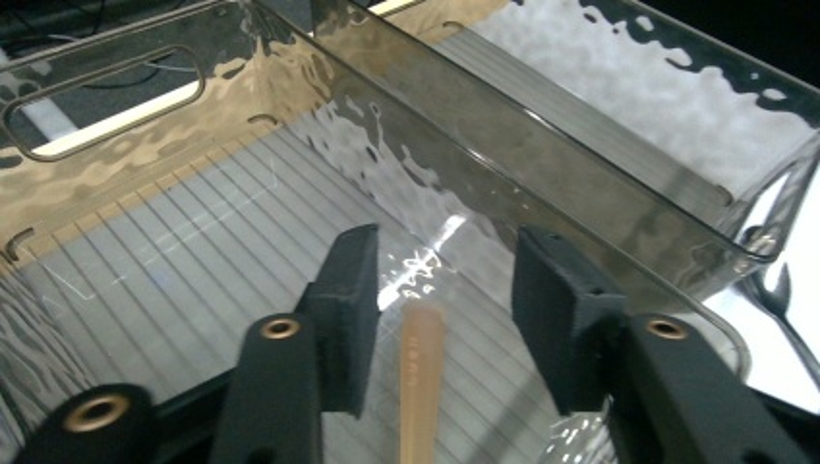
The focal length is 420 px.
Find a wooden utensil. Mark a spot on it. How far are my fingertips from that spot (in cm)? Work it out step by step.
Where the fingertips would meet: pixel (445, 260), depth: about 11.4 cm
Wooden utensil: pixel (420, 387), depth: about 18.1 cm
Forward = object depth - fingertip depth = 18.1 - 11.4 = 6.7 cm
Right of the fingertips: about -0.5 cm
Down from the fingertips: about 6.0 cm
Distance = sqrt(forward^2 + right^2 + down^2) = sqrt(6.7^2 + (-0.5)^2 + 6.0^2) = 9.0 cm
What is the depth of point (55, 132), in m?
0.188
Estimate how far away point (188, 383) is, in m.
0.175
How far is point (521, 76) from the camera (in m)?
0.326
